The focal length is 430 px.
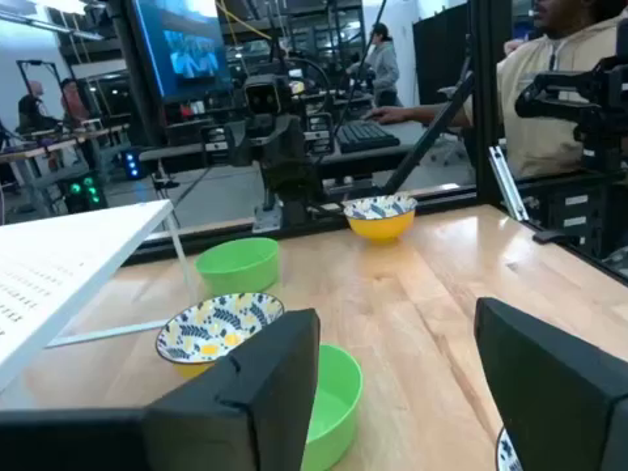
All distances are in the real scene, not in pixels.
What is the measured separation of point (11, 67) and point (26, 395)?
5.26 m

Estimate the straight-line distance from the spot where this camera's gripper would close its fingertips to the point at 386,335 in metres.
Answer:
0.35

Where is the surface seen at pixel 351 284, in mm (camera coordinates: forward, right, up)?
(569, 52, -66)

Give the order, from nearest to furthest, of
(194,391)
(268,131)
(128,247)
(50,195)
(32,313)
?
(194,391) < (32,313) < (128,247) < (268,131) < (50,195)

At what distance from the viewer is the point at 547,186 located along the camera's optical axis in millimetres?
762

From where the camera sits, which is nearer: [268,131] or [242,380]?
[242,380]

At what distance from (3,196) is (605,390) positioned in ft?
15.31

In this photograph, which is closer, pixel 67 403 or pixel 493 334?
pixel 493 334

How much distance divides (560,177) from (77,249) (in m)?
0.81

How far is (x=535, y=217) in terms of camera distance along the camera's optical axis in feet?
2.49

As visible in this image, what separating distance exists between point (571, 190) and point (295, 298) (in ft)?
1.92

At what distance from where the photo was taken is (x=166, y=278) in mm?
699

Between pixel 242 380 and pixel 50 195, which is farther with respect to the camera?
pixel 50 195

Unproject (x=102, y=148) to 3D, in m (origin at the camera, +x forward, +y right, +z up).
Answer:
(4.632, -2.189, 0.908)

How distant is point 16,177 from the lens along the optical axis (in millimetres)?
3983

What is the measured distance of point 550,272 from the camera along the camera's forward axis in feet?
1.66

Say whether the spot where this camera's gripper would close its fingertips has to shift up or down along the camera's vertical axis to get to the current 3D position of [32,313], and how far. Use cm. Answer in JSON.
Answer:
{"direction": "down", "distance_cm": 2.6}

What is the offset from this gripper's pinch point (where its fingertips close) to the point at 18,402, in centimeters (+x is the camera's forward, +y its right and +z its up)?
(11.7, -16.8, -6.4)

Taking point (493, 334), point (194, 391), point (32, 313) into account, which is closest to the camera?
point (194, 391)

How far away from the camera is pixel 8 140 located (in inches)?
158.78

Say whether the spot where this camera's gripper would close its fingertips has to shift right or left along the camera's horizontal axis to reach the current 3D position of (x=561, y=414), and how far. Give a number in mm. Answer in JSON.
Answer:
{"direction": "right", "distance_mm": 20}

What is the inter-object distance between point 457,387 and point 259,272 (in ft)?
1.02

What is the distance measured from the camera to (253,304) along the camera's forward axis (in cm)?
44.4

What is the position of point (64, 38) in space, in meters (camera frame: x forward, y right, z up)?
(4.575, -2.534, 2.016)

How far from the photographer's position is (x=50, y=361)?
521 millimetres

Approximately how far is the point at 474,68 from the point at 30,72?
495.4 cm

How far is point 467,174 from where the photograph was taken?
0.86 m
